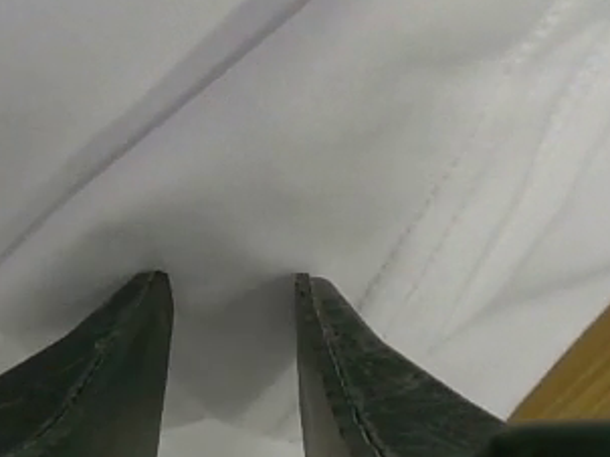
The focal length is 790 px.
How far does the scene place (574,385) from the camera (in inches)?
7.98

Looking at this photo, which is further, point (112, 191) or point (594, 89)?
point (594, 89)

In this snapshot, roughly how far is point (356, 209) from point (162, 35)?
0.050 m

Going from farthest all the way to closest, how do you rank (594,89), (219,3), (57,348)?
(594,89), (219,3), (57,348)

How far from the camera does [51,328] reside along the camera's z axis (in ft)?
0.502

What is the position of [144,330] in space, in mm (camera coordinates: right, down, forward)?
(-26, 16, 127)

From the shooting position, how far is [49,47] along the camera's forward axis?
12.8 centimetres

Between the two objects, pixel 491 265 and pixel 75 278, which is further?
pixel 491 265

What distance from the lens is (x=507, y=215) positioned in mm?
165

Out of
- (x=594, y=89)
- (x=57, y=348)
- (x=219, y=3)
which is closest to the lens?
(x=57, y=348)

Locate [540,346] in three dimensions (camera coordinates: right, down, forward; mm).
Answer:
(55, 27, 188)

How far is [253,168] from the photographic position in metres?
0.142

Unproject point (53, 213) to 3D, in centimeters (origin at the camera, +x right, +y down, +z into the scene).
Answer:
(-4.6, -0.3, 14.2)

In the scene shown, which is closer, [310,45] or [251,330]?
[310,45]

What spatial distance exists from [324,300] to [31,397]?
0.175 feet

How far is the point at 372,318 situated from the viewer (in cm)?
16.6

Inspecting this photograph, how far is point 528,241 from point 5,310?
10.8cm

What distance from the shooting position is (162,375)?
6.00 inches

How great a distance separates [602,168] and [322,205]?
0.065m

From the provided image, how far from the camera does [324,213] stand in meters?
0.152

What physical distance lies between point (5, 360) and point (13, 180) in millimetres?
41

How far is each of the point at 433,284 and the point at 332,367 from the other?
2.77 inches

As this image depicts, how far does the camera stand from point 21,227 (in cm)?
14.4
